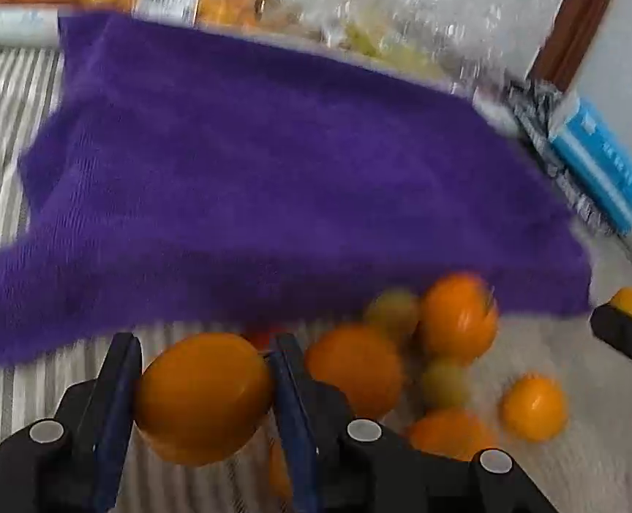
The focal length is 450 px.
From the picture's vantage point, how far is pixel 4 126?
0.203 metres

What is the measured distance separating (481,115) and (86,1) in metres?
0.372

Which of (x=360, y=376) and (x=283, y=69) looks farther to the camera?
(x=283, y=69)

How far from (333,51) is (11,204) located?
11.33 inches

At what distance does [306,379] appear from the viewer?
0.332 feet

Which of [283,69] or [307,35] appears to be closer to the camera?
[283,69]

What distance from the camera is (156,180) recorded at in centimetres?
18.7

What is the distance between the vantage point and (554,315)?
29.1 cm

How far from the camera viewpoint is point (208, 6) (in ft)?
1.106

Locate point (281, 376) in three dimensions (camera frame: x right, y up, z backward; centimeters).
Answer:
(-0.7, -2.8, -10.4)

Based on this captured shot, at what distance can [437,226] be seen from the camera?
0.936ft

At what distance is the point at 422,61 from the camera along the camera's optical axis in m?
0.405

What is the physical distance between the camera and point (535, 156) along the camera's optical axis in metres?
0.477

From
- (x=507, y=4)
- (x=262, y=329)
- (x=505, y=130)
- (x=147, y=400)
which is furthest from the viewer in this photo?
(x=507, y=4)

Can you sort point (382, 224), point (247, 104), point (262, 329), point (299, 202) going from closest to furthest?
point (262, 329), point (299, 202), point (382, 224), point (247, 104)

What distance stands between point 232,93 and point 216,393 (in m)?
0.244

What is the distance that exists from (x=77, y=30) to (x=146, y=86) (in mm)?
72

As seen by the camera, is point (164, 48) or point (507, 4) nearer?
point (164, 48)

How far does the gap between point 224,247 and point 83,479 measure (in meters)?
0.108

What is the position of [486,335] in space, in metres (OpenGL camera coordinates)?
(0.082, -0.037, -0.200)

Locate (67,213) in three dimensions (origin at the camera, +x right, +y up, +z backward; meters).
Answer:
(-0.088, 0.015, -0.142)

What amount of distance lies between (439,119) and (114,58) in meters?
0.281

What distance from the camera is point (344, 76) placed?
0.345 m
